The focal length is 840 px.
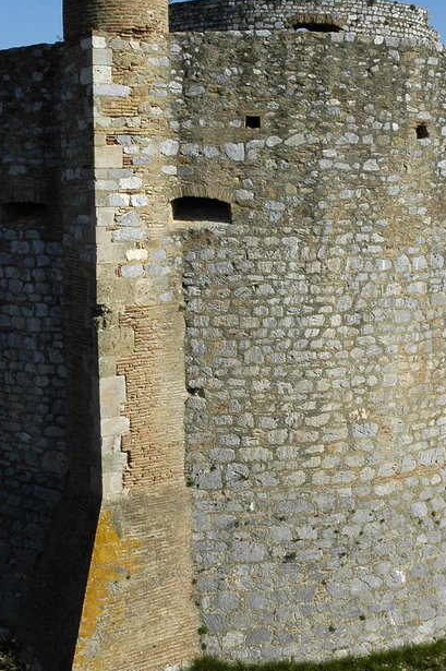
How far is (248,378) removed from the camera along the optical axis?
817 cm

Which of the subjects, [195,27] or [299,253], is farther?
[195,27]

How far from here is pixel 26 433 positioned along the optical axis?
28.4ft

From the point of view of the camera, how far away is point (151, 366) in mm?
7984

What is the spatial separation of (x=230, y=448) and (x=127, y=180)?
2.73m

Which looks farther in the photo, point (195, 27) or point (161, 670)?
point (195, 27)

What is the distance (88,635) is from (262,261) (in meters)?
3.83

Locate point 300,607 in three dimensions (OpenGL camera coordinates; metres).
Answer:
(0.76, -2.66, -8.13)

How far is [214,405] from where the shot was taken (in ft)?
26.8

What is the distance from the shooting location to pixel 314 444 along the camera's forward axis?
27.4 ft

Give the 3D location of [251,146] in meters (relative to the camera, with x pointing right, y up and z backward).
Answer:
(0.26, 1.73, -7.90)

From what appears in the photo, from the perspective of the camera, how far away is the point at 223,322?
8.11m

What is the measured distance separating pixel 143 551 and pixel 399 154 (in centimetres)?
453

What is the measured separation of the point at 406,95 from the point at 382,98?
0.28 meters

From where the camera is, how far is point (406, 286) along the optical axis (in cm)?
859

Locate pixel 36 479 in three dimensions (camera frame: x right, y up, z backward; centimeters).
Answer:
(-194, -150, -863)

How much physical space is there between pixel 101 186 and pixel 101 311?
1.12 metres

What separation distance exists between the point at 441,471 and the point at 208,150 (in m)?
4.20

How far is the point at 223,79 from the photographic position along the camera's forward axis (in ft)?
25.5

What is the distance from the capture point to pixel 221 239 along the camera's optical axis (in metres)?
8.01
